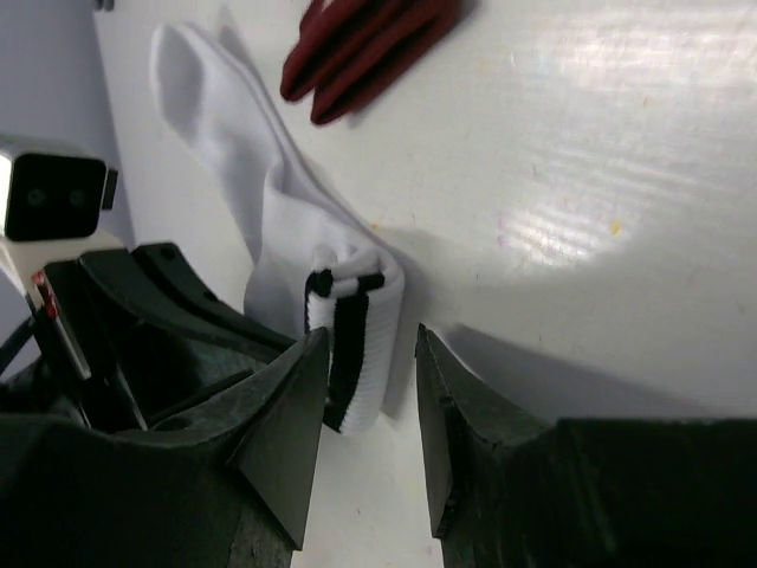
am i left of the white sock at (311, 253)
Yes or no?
no
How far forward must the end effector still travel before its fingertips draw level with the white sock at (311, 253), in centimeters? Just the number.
5.1
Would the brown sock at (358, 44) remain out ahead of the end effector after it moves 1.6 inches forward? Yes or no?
yes
